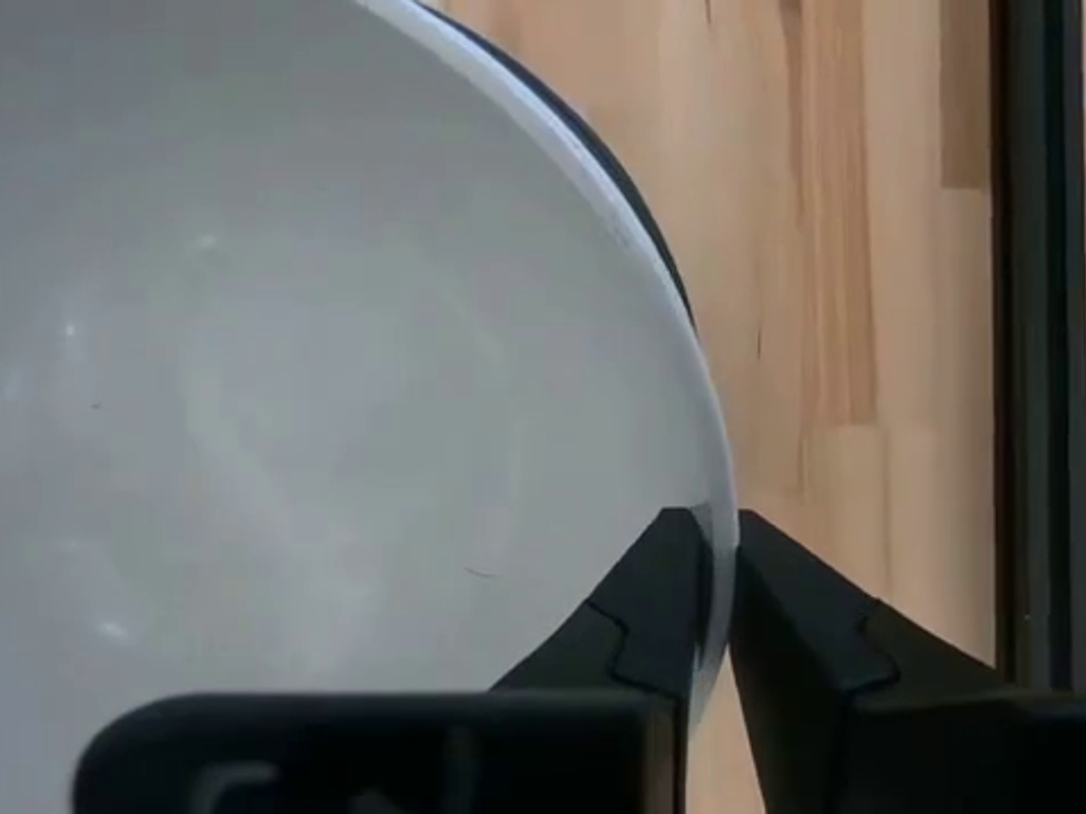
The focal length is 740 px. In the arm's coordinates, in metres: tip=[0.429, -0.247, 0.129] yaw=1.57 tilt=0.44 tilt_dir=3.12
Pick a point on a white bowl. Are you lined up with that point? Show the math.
White bowl: at (270, 387)
Going straight down, the gripper lands at: (676, 500)
Error right in the picture ≈ -0.083 m
Error up in the picture ≈ 0.026 m
Picture right, in the arm's axes = (cos(yaw), sin(yaw)) = (cos(1.57), sin(1.57)) = (0.001, 1.000)
Picture up, in the arm's axes = (-sin(yaw), cos(yaw)) = (-1.000, 0.001)
Move = error right * picture right + error up * picture up = -0.083 * (0.001, 1.000) + 0.026 * (-1.000, 0.001) = (-0.026, -0.083) m
Goal = tip + move = (0.429, -0.247) + (-0.026, -0.083) = (0.403, -0.330) m
Distance to move = sqrt((-0.026)^2 + (-0.083)^2) = 0.087 m
Lined up (within 0.02 m)? 0.087 >= 0.02, so no
